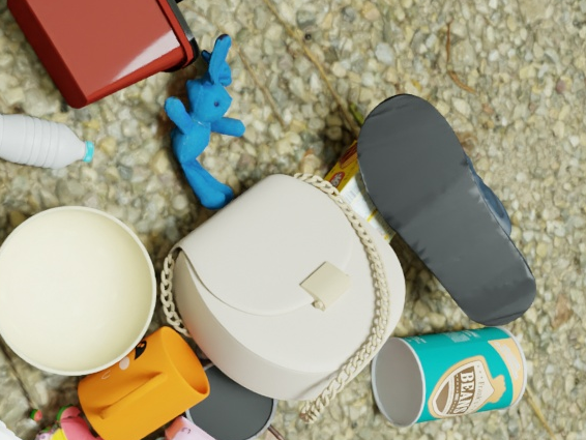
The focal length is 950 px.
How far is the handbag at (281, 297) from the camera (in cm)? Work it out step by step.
Edge pixels: (210, 216), (368, 364)
Actual size parallel to the image plane ~ 21.2 cm
Size in the image = sqrt((368 - 210)**2 + (364 - 216)**2) = 216 px
Distance = focal length * actual size / size in the image = 950 * 21.2 / 216 = 93.2 cm
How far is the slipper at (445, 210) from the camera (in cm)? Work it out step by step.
Edge pixels: (375, 107), (515, 319)
Actual size parallel to the image plane ~ 27.1 cm
Size in the image = sqrt((515 - 375)**2 + (319 - 107)**2) = 254 px
Distance = focal length * actual size / size in the image = 950 * 27.1 / 254 = 101.4 cm
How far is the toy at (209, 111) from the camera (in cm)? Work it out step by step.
Edge pixels: (211, 51), (233, 197)
Actual size parallel to the image plane ~ 14.6 cm
Size in the image = sqrt((233 - 211)**2 + (197 - 51)**2) = 148 px
Distance = focal length * actual size / size in the image = 950 * 14.6 / 148 = 93.7 cm
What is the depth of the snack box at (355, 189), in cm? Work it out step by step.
Edge pixels: (351, 144), (391, 239)
Actual size parallel to the image plane ~ 11.3 cm
Size in the image = sqrt((391 - 351)**2 + (239 - 144)**2) = 103 px
Distance = focal length * actual size / size in the image = 950 * 11.3 / 103 = 104.2 cm
